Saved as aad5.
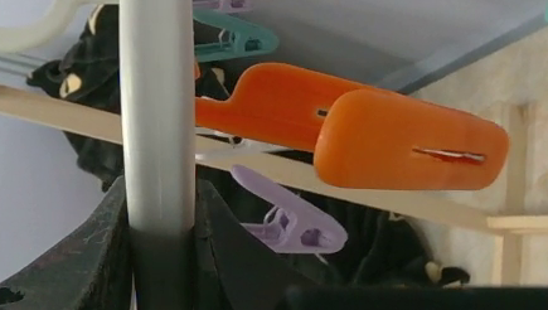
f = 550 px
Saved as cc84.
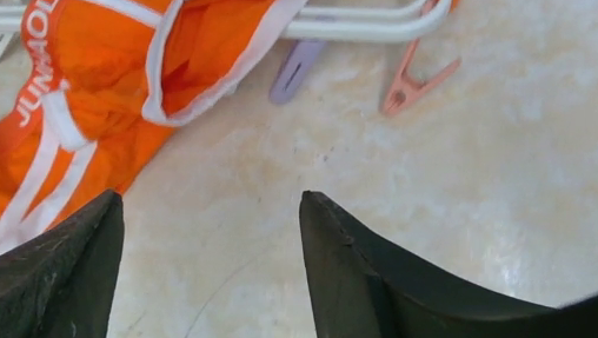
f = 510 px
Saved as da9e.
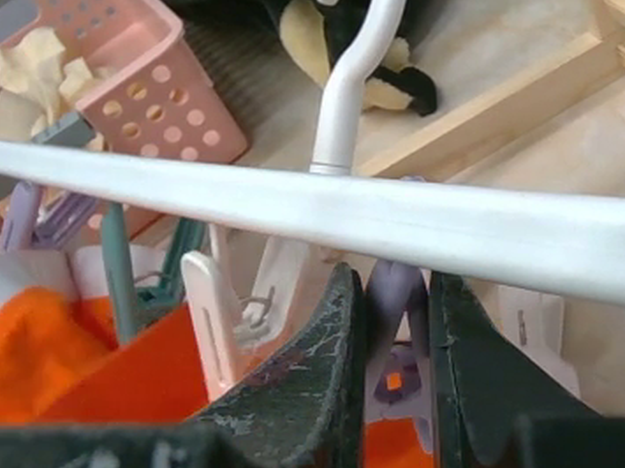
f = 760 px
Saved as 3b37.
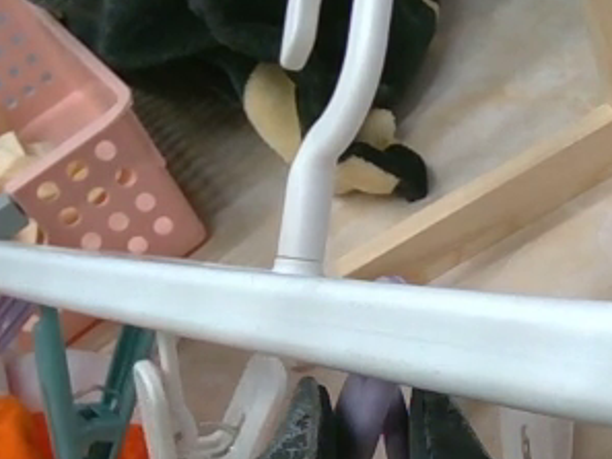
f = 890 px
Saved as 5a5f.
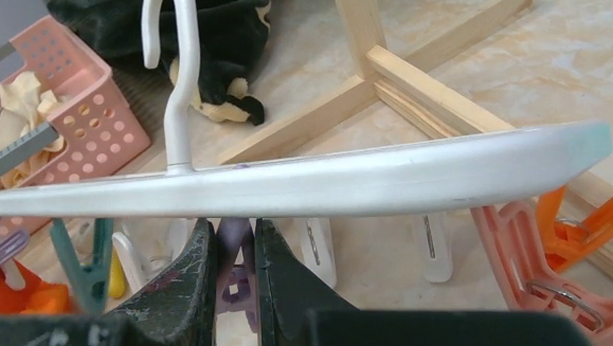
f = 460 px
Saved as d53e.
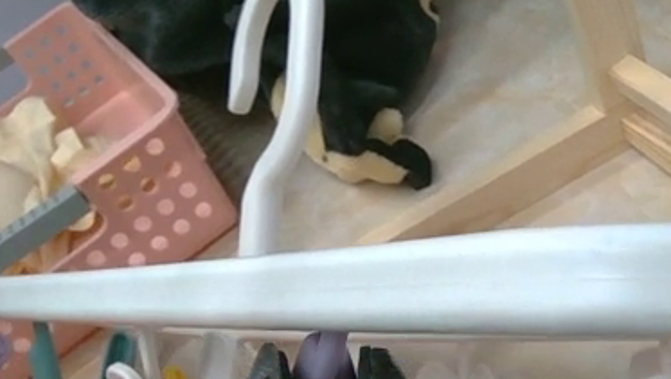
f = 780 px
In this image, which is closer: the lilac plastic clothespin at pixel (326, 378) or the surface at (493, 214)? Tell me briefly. The lilac plastic clothespin at pixel (326, 378) is closest.
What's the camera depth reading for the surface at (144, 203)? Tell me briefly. Depth: 41cm.
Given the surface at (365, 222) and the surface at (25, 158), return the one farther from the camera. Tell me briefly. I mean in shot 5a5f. That's the surface at (25, 158).
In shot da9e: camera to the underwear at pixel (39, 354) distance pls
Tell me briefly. 27cm from the camera.
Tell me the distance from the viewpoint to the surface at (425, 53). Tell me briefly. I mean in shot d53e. I'd say 45cm.
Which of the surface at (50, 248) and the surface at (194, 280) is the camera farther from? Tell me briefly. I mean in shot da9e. The surface at (50, 248).
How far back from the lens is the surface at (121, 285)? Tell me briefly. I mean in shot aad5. Around 8cm.
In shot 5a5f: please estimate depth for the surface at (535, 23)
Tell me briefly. Approximately 36cm.
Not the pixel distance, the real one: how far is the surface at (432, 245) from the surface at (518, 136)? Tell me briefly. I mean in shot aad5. About 18cm.
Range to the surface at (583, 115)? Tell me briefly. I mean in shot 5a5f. That's 29cm.
